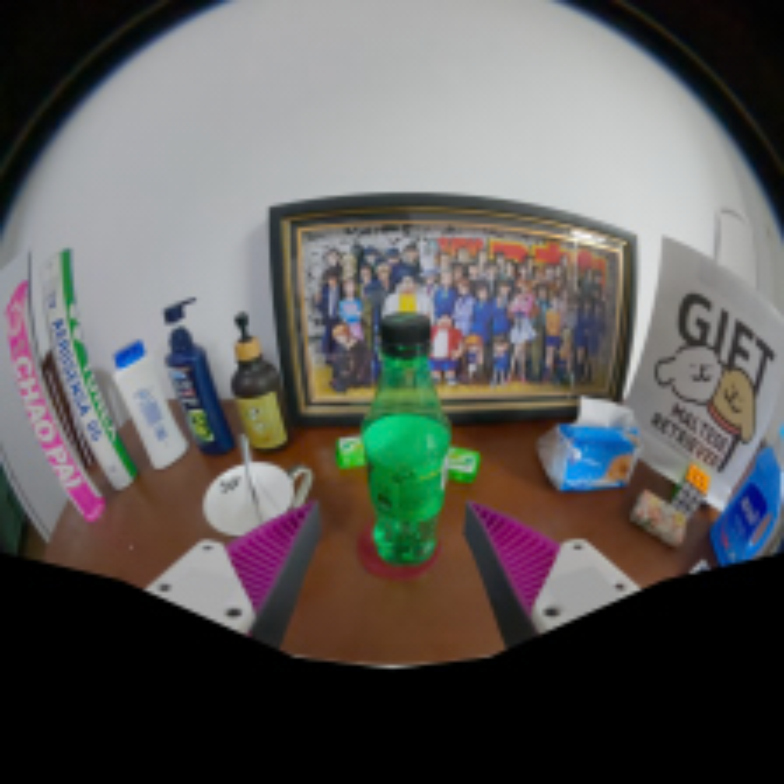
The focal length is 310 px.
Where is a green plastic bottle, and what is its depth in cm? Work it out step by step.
Pixel: (407, 435)
Edges: (365, 439), (449, 439)
Span in pixels = 449 - 365 = 84 px
Real span ≈ 5.5 cm
Depth = focal length * real span / span in pixels = 310 * 5.5 / 84 = 20.3 cm
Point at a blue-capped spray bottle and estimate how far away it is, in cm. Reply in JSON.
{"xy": [190, 369], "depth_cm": 35.3}
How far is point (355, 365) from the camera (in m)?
0.464
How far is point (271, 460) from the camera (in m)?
0.427
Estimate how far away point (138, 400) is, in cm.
33.6
